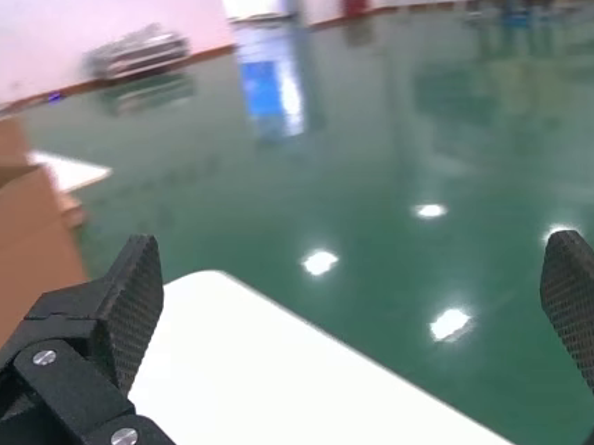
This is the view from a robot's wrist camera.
<question>Is the point at (312, 415) nearer to the camera than the point at (58, 277), or the other way round?</question>
<answer>The point at (312, 415)</answer>
<question>What's the range from the camera to the point at (582, 302)? [inches]</question>
<answer>5.0 in</answer>
<question>Distance, the point at (582, 302) to the point at (58, 277)? [inches]</question>
<answer>58.9 in</answer>
